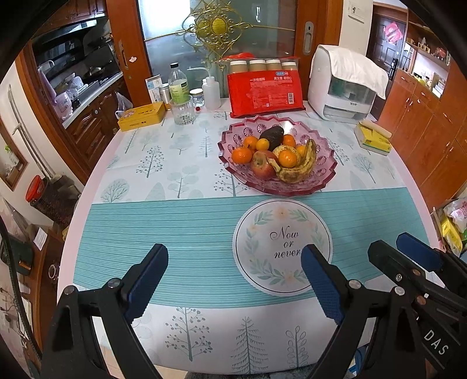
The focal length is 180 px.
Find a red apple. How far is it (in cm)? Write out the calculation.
Position in the image: (261, 169)
Endpoints: (261, 179), (265, 150)
Size in pixels = √((265 − 261)² + (179 − 150)²) = 29 px
Actual size ≈ 6.3 cm
Distance from the camera = focal length × actual size ÷ size in pixels = 180 × 6.3 ÷ 29 = 39.1 cm
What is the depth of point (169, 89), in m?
0.571
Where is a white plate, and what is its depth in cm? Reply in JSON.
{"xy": [271, 234], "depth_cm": 34.1}
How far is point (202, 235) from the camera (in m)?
0.345
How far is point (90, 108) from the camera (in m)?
1.032
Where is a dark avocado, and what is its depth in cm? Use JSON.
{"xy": [274, 134], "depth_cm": 39.9}
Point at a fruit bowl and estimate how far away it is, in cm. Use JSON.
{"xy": [323, 171], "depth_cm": 36.3}
